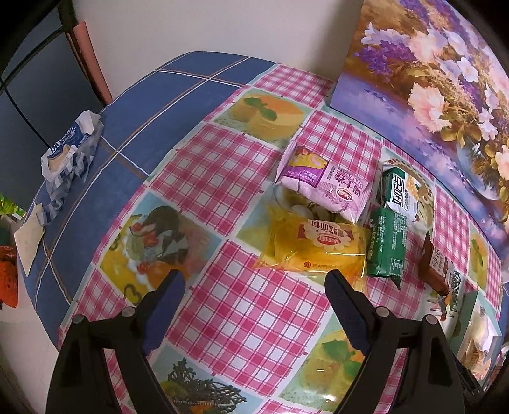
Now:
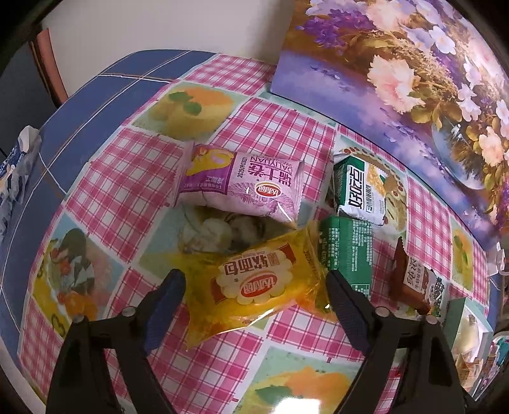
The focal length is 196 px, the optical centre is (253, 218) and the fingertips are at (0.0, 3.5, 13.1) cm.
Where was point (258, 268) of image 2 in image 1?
[331, 233]
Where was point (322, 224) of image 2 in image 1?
[373, 214]
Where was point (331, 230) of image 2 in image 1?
[380, 217]
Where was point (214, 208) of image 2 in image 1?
[303, 195]
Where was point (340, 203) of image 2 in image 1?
[387, 200]
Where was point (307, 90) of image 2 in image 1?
[361, 109]
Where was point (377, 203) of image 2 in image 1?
[412, 204]
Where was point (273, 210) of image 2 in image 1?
[343, 209]
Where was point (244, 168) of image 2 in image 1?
[332, 174]
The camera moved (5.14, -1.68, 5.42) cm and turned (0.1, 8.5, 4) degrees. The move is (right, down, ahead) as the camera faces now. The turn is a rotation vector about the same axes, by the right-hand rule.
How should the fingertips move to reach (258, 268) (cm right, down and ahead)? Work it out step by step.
In image 1: (331, 233)
Lens distortion: too large to triangulate
Depth by eye ≈ 11.7 cm
Right of the camera = (x - centre x) × depth / focal length = (258 - 253) × 11.7 / 196 = 0.3 cm
Down from the camera = (y - centre y) × depth / focal length = (268 - 218) × 11.7 / 196 = 3.0 cm
From the fingertips = (right, down, depth) - fingertips = (0.3, 3.0, 11.7) - (0.0, 3.5, 13.1) = (0.3, -0.5, -1.4) cm
Between the fingers? yes
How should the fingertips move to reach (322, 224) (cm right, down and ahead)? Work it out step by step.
In image 1: (373, 214)
Lens distortion: too large to triangulate
Depth by eye ≈ 14.6 cm
Right of the camera ≈ 5.4 cm
Down from the camera ≈ 0.4 cm
From the fingertips = (right, down, depth) - fingertips = (5.4, 0.4, 14.6) - (0.0, 3.5, 13.1) = (5.4, -3.1, 1.5) cm
Between the fingers? no
